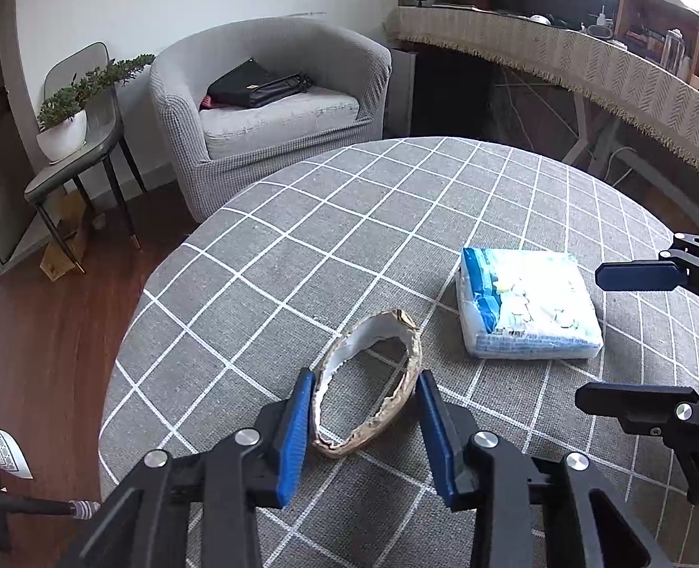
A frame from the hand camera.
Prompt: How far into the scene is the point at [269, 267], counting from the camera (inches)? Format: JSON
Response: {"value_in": 6.7}

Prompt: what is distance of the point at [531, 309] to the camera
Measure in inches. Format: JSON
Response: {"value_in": 4.9}

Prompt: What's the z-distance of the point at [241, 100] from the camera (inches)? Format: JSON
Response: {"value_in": 34.3}

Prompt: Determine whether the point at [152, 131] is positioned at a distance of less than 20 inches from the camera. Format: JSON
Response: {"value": false}

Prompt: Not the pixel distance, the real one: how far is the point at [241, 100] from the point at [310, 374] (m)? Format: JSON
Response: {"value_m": 1.040}

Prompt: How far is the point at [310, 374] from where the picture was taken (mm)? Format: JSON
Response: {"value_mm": 115}

